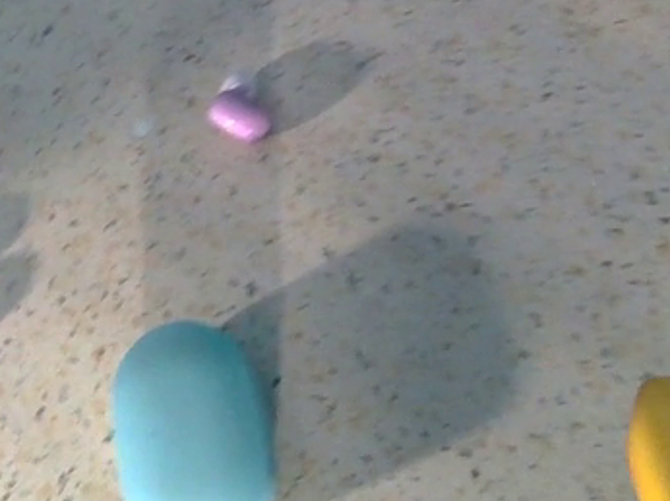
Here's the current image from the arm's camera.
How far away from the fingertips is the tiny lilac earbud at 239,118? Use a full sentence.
The straight-line distance between the gripper tips and the tiny lilac earbud at 239,118 is 16.4 cm.

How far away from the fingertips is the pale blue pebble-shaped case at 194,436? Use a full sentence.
The straight-line distance between the gripper tips and the pale blue pebble-shaped case at 194,436 is 11.2 cm.

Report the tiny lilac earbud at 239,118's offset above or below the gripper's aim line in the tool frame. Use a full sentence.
The TCP, moving up or down in the gripper's frame to center on the tiny lilac earbud at 239,118, needs to go 3.3 cm down.

